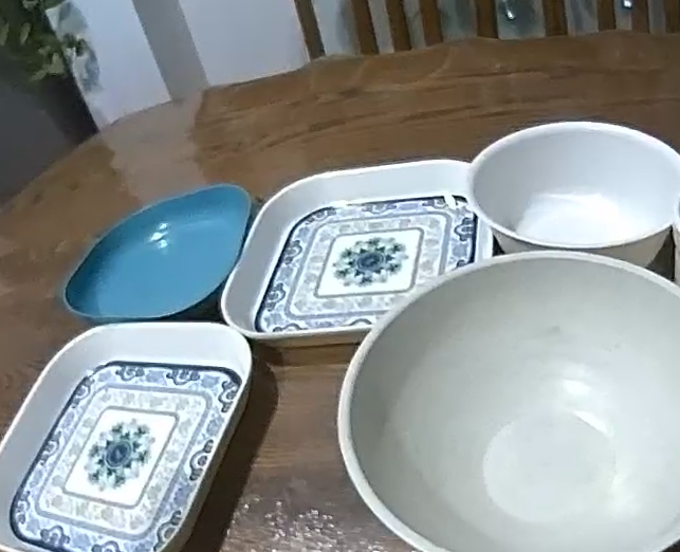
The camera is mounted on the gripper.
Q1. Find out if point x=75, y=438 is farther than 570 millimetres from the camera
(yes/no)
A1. no

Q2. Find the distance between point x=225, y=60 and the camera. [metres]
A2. 1.501 metres

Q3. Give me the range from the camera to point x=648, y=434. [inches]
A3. 8.6 inches

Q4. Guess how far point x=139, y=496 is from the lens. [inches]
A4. 11.2 inches

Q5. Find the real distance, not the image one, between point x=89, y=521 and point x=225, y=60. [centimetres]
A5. 138.3 centimetres

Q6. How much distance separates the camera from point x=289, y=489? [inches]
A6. 10.4 inches

